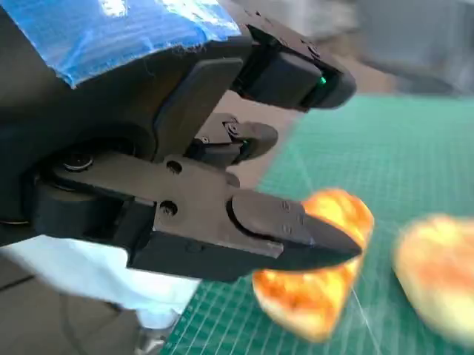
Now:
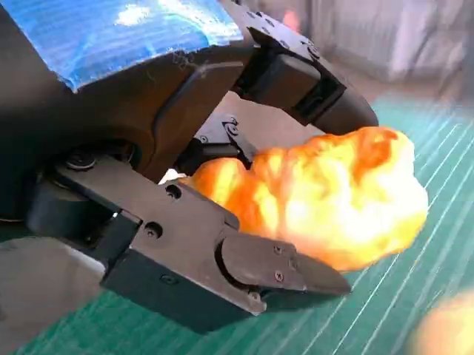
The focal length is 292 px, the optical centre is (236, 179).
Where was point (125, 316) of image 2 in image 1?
[217, 305]
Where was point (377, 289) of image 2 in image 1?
hidden
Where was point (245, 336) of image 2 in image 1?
hidden
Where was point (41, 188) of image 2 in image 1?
on the gripper
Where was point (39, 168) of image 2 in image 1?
on the gripper
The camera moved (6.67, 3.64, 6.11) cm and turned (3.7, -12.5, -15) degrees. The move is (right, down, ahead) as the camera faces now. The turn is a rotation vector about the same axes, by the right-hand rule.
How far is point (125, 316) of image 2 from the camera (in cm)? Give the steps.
In image 1: (217, 305)
Lens distortion: small
With the camera's turn undone = (217, 305) rotated by (-3.7, 12.5, 15) degrees = (245, 326)
Disparity in x = 245 - 125 = 120 px
Pixels from centre = 245 - 236 = 9 px
Depth = (focal length × move right - pixels from centre × move ahead) / disparity = (292 × 6.67 - 9 × 6.11) / 120 = (1947.64 - 54.99) / 120 = 1892.65 / 120 = 15.8 cm
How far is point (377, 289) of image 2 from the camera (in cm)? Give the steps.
In image 1: hidden, so can't triangulate
Estimated depth ≈ 15.8 cm
